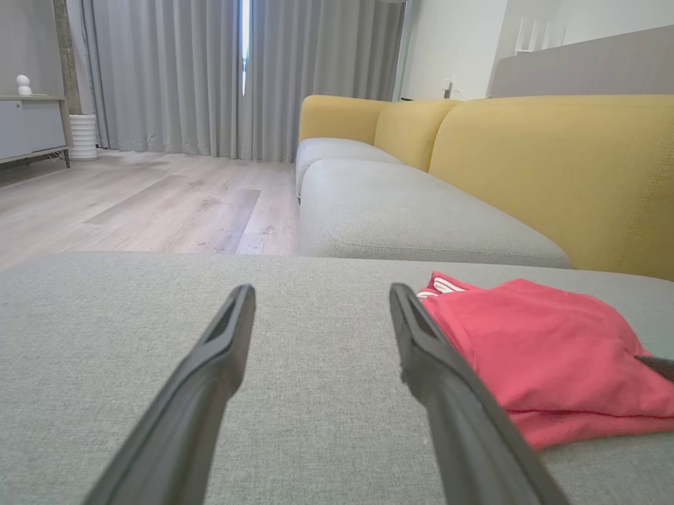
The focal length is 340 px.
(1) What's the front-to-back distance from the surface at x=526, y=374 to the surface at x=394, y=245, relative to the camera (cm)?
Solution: 43 cm
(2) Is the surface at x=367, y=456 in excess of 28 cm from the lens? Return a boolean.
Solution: false
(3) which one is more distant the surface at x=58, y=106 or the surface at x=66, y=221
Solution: the surface at x=58, y=106
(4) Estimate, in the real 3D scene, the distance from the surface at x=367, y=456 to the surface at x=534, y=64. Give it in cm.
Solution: 174 cm
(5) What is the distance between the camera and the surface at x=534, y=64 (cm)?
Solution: 146 cm
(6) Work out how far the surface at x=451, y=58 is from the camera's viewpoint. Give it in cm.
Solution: 223 cm
